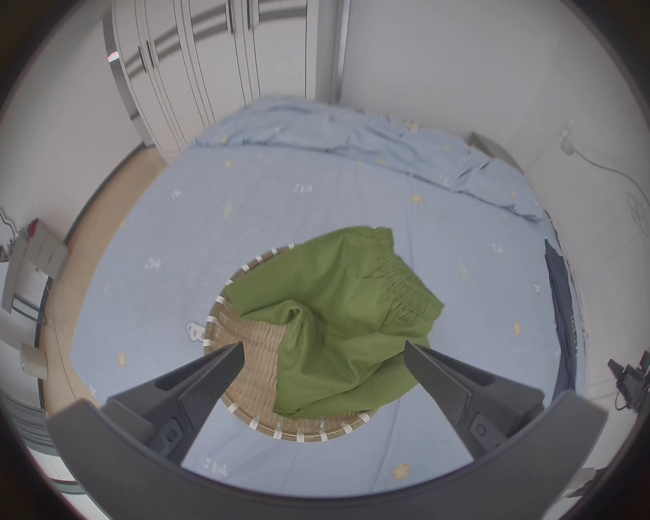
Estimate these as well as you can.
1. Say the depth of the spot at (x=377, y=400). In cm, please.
17.4 centimetres
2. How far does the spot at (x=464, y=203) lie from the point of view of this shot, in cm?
48.0 centimetres
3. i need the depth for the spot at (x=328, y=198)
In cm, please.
43.7 centimetres
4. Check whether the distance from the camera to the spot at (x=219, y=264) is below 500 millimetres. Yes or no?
yes
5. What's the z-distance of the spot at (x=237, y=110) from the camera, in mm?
680 millimetres
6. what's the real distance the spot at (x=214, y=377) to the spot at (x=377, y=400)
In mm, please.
201 millimetres
